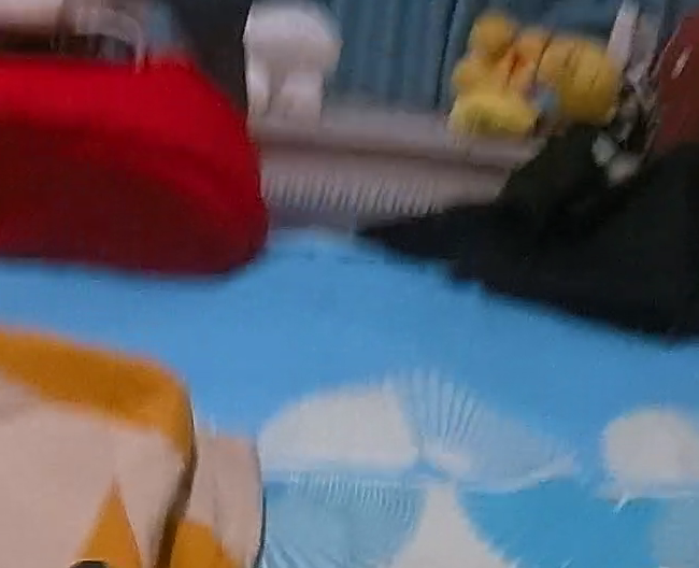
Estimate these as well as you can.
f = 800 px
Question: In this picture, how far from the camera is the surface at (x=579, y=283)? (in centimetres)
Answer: 100.8 centimetres

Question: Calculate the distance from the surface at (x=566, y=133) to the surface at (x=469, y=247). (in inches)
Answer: 14.5 inches

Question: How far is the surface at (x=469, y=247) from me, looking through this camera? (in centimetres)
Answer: 110.7 centimetres

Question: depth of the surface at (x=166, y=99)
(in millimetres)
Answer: 962 millimetres

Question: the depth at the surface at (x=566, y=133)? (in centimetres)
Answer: 133.1 centimetres

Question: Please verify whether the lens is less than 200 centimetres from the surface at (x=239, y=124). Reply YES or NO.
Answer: YES

